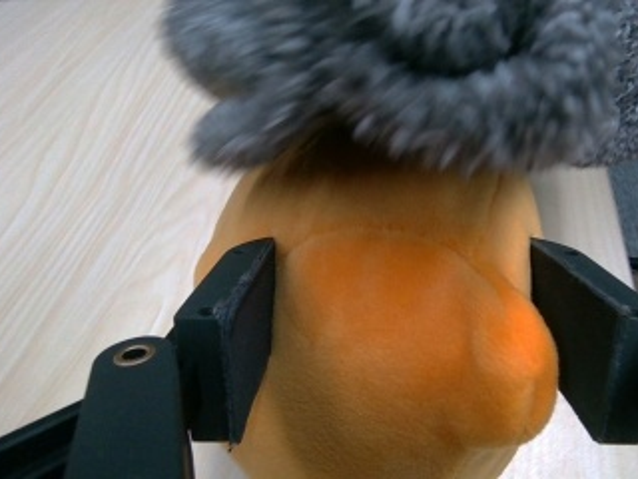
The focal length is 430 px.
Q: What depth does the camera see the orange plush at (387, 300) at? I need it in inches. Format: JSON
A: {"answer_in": 3.1}
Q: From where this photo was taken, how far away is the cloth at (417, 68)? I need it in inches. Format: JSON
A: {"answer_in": 2.5}
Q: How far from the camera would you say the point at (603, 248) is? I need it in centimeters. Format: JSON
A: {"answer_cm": 20.5}
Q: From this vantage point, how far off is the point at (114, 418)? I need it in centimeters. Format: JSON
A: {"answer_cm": 5.5}
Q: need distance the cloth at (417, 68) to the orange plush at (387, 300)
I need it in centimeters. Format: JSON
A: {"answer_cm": 3.9}
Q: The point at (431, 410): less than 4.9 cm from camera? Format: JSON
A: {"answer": false}
